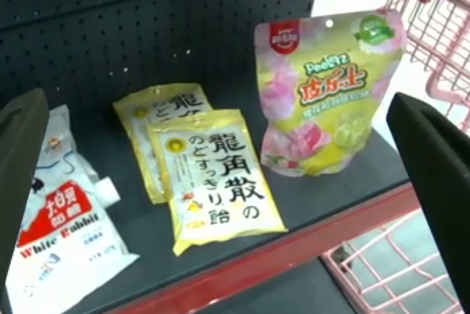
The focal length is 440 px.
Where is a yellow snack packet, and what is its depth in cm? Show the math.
Position in the image: (222, 204)
Edge pixels: (165, 189), (259, 168)
Size in the image = √((259 − 165)² + (189 − 168)²) = 96 px
Physical size ≈ 12.0 cm
Distance from the camera = focal length × physical size ÷ size in the image = 440 × 12.0 ÷ 96 = 55.0 cm
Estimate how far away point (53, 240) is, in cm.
46.4
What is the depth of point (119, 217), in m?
0.52
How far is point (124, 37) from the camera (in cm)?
58.5
